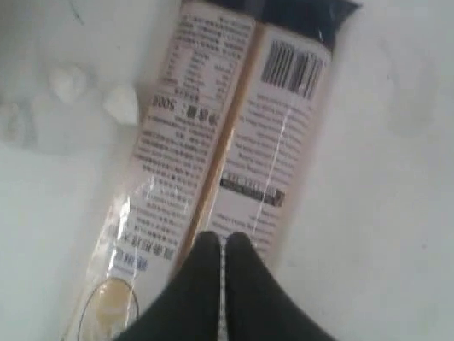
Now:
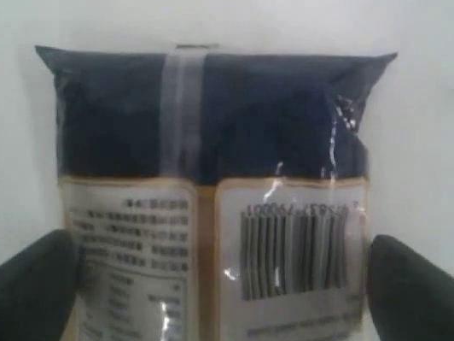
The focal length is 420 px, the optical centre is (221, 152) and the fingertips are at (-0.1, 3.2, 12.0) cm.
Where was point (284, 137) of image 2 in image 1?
[304, 15]
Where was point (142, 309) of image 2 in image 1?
[209, 72]
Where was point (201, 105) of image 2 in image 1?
out of view
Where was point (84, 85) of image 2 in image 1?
out of view
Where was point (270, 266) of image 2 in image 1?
[280, 71]
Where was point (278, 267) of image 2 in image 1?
[283, 73]
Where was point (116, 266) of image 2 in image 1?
[200, 48]
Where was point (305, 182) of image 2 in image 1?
[308, 39]
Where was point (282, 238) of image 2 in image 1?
[289, 61]
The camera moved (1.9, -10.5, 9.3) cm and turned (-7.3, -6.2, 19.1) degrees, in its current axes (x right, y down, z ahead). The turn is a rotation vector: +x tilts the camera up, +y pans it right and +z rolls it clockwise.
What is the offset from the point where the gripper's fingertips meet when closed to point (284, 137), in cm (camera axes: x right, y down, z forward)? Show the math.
Match in image 1: (304, 15)
Lens distortion: small
With the camera's turn undone = (304, 15) rotated by (7.3, 6.2, -19.1) degrees = (294, -80)
Parallax in y = -80 - 137 = -217 px
Pixels from centre = -80 - 152 = -232 px
Depth = (focal length × move down - pixels from centre × move ahead) / parallax = (420 × (-10.5) - (-232) × 9.3) / (-217) = (-4410 - (-2157.6)) / (-217) = -2252.4 / (-217) = 10.4 cm
Right of the camera = (x - centre x) × depth / focal length = (284 - 221) × 10.4 / 420 = 1.6 cm
Down from the camera = (y - centre y) × depth / focal length = (137 - 152) × 10.4 / 420 = -0.4 cm
From the fingertips = (right, down, depth) - fingertips = (1.6, -0.4, 10.4) - (-0.1, 3.2, 12.0) = (1.7, -3.6, -1.6) cm
Between the fingers? no
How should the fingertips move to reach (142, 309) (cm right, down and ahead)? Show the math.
Match in image 1: (209, 72)
Lens distortion: small
With the camera's turn undone = (209, 72) rotated by (7.3, 6.2, -19.1) degrees = (219, 17)
Parallax in y = 17 - 309 = -292 px
Pixels from centre = 17 - 152 = -135 px
Depth = (focal length × move down - pixels from centre × move ahead) / parallax = (420 × (-10.5) - (-135) × 9.3) / (-292) = (-4410 - (-1255.5)) / (-292) = -3154.5 / (-292) = 10.8 cm
Right of the camera = (x - centre x) × depth / focal length = (142 - 221) × 10.8 / 420 = -2.0 cm
Down from the camera = (y - centre y) × depth / focal length = (309 - 152) × 10.8 / 420 = 4.0 cm
From the fingertips = (right, down, depth) - fingertips = (-2.0, 4.0, 10.8) - (-0.1, 3.2, 12.0) = (-1.9, 0.8, -1.2) cm
Between the fingers? yes
